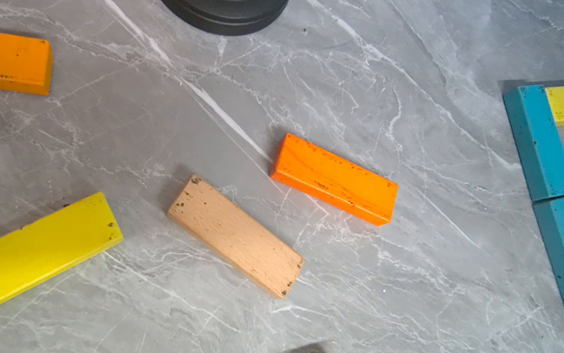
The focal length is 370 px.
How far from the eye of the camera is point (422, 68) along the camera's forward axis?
340 millimetres

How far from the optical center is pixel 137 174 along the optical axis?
22.9 cm

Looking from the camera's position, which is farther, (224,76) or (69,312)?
(224,76)

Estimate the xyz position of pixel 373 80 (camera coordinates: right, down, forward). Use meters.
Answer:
(0.069, -0.069, 0.318)

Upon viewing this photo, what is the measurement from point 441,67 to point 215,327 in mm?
274

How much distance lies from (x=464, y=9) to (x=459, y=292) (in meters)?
0.236

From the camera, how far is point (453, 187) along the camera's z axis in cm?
31.8

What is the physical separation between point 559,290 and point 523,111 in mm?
140

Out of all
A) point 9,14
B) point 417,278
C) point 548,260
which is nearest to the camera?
point 9,14

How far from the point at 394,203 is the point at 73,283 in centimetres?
21.8

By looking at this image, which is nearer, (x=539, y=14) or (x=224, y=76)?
(x=224, y=76)

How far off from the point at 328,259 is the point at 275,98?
0.115 meters

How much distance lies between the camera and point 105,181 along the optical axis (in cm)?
22.1

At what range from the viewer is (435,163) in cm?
31.8

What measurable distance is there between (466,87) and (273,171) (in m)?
0.199

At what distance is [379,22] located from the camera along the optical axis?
13.24 inches

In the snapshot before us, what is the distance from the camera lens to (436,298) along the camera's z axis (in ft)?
0.934

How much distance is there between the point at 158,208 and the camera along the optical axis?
0.228 meters

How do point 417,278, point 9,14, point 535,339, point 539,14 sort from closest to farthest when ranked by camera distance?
1. point 9,14
2. point 417,278
3. point 535,339
4. point 539,14

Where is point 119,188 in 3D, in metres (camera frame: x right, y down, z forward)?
(-0.103, 0.008, 0.222)

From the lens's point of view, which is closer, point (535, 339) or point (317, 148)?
point (317, 148)

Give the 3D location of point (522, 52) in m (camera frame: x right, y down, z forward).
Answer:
(0.214, -0.101, 0.389)

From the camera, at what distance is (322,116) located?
292mm
